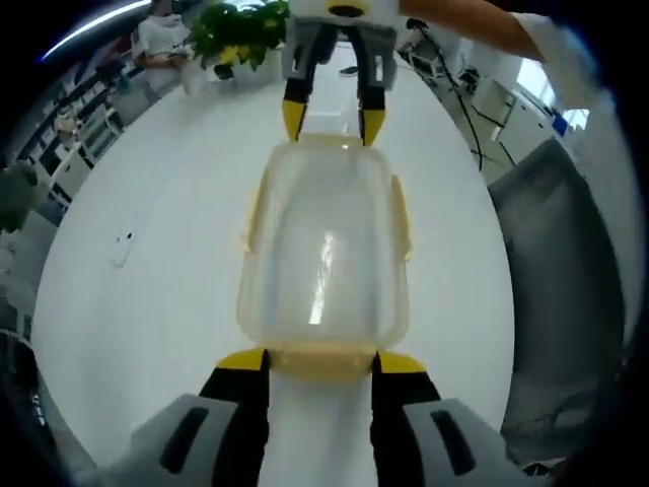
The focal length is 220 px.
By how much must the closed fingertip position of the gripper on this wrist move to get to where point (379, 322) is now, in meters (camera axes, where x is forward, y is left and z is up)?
(0.049, -0.054, -0.010)

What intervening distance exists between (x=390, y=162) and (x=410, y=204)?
0.271ft

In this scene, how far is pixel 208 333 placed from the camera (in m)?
0.19

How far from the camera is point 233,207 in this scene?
0.26 meters

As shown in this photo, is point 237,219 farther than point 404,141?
No

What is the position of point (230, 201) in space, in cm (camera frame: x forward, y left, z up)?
(26.5, 12.1, 6.8)

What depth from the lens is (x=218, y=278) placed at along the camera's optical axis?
8.55 inches

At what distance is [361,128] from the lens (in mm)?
170

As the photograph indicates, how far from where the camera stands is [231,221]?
25.0 centimetres

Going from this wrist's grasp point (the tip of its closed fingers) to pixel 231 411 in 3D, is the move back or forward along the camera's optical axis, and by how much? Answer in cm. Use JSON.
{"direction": "back", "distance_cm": 7.2}

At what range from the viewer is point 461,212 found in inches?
10.00

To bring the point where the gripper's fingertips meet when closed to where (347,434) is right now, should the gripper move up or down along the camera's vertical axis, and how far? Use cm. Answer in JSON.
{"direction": "down", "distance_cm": 12.2}

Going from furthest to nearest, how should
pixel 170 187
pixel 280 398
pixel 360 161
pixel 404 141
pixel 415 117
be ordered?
pixel 415 117
pixel 404 141
pixel 170 187
pixel 360 161
pixel 280 398

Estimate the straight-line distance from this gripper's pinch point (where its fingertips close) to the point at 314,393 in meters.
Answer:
0.09

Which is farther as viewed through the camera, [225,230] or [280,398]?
[225,230]

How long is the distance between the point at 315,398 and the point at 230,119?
519 millimetres

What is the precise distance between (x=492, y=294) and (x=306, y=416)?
253 mm

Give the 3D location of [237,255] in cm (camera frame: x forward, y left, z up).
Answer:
(22.9, 9.3, -0.4)

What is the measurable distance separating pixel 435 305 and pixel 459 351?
0.201 ft

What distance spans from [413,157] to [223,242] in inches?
12.27

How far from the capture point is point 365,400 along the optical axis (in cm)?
16.1

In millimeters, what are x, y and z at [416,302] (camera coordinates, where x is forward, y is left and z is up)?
(202, -100, -53)

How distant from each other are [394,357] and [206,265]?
21.8cm

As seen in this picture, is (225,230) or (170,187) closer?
(225,230)

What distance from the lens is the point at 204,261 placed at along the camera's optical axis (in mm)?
227

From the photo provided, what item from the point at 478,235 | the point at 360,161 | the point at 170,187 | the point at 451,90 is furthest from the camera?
the point at 451,90

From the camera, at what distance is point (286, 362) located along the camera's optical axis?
0.11 m
